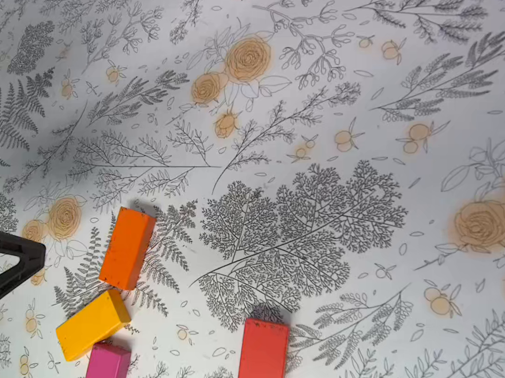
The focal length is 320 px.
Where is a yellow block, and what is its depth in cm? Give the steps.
Position in the image: (98, 321)
Endpoints: (61, 345), (123, 302)
Size in the image = √((123 - 61)² + (345 - 302)²) = 75 px
Physical size ≈ 6.3 cm
Depth = focal length × physical size / size in the image = 320 × 6.3 / 75 = 26.9 cm
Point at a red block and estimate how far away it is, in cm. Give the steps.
Position in the image: (264, 346)
Endpoints: (238, 370), (284, 375)
Size in the image = √((284 - 238)² + (375 - 370)²) = 46 px
Physical size ≈ 3.0 cm
Depth = focal length × physical size / size in the image = 320 × 3.0 / 46 = 20.9 cm
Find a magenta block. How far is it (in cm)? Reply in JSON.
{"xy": [110, 358], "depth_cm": 24.8}
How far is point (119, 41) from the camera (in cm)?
32.0
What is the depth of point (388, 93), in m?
0.225
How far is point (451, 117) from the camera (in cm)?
20.9
